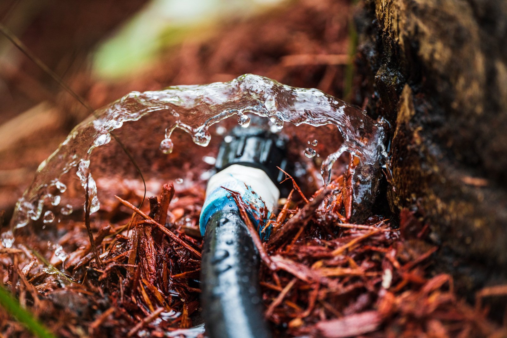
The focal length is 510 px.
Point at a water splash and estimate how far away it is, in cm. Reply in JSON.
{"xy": [197, 125], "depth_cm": 19.8}
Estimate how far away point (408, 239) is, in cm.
14.8
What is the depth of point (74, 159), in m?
0.20
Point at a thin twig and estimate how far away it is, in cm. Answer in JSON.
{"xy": [160, 227], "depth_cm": 17.9}
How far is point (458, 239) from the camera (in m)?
0.14
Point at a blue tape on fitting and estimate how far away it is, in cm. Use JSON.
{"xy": [229, 204], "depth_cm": 17.0}
